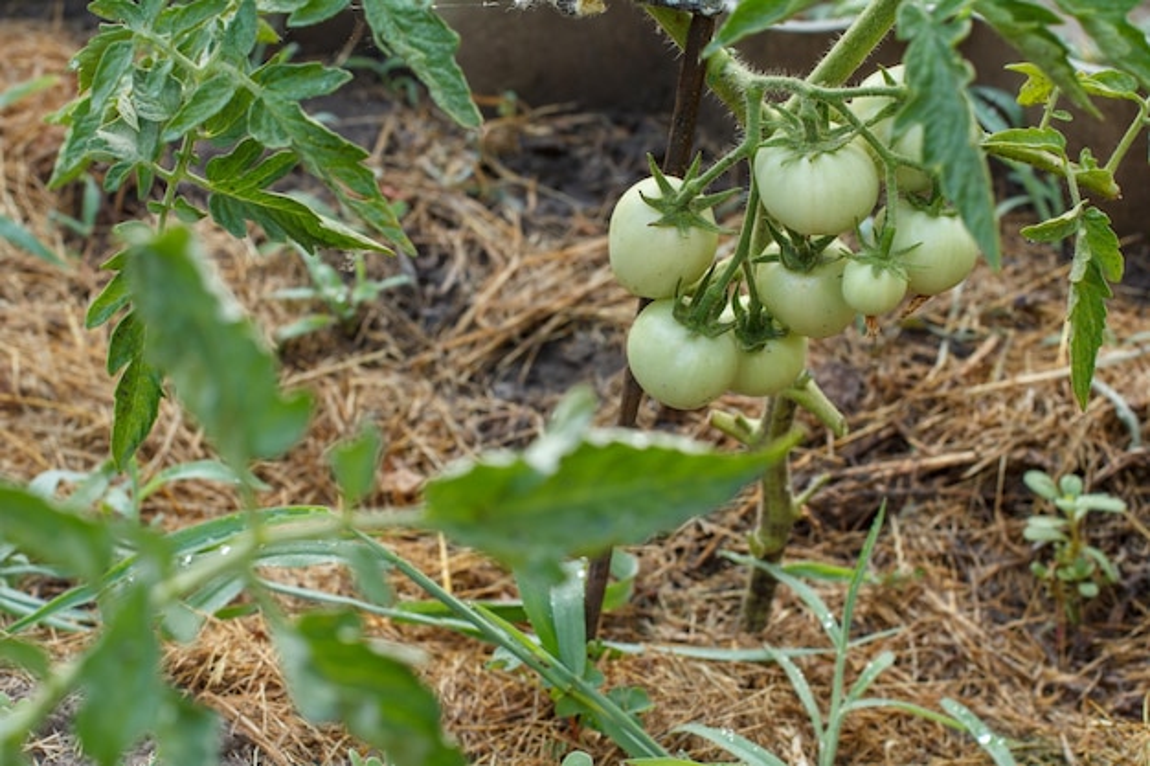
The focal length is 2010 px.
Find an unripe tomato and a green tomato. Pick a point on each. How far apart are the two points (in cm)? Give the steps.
Unripe tomato: at (816, 188), depth ≈ 75.7 cm
Green tomato: at (888, 129), depth ≈ 79.3 cm
Offset in the image plane ≈ 4.2 cm
Depth offset = 79.3 - 75.7 = 3.6 cm
Distance = sqrt(offset in the image plane^2 + depth offset^2) = sqrt(4.2^2 + 3.6^2) = 5.5 cm
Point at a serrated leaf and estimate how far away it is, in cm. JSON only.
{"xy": [583, 495], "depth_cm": 56.2}
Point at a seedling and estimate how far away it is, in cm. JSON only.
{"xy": [1070, 542], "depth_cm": 114.5}
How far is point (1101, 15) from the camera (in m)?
0.671
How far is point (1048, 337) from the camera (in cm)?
138.7
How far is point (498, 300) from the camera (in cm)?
147.2
